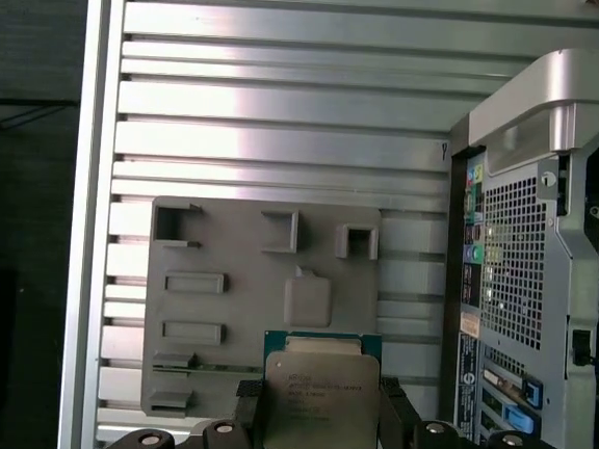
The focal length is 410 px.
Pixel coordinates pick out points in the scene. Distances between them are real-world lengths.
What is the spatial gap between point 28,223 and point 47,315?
283 millimetres

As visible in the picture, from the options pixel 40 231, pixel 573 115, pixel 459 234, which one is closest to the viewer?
pixel 573 115

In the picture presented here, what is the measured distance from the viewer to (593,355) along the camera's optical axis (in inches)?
8.91

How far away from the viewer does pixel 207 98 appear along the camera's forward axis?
0.405 meters

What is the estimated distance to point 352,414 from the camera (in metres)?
0.150

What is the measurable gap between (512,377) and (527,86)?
0.199 m

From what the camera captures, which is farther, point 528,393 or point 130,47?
point 130,47

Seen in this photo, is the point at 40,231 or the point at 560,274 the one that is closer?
the point at 560,274

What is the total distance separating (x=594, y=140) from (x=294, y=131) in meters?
0.244

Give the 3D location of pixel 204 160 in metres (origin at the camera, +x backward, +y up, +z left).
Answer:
(-0.403, 0.062, 0.093)

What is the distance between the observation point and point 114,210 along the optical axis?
401 millimetres

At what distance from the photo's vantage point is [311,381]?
0.151m

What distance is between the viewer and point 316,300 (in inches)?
9.87

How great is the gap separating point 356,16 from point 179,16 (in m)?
0.175

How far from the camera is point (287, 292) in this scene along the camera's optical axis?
0.831 feet

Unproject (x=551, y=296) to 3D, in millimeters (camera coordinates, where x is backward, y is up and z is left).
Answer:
(-244, -43, -150)

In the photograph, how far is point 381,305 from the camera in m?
0.397
